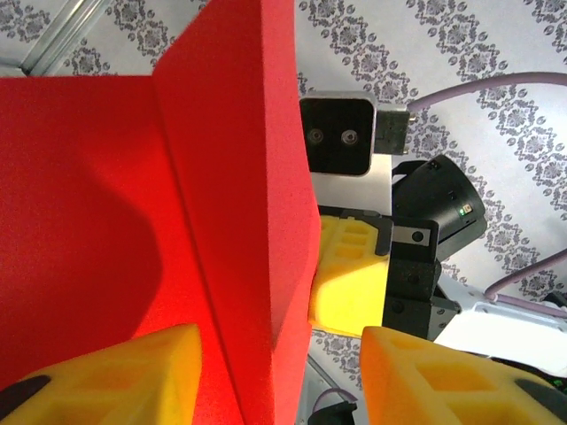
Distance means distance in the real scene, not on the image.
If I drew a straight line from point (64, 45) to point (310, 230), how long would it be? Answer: Estimated: 76.5 centimetres.
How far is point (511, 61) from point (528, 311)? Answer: Looks like 43.8 centimetres.
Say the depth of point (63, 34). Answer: Close to 64.3 centimetres.
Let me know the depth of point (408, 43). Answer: 58.4 centimetres, roughly.
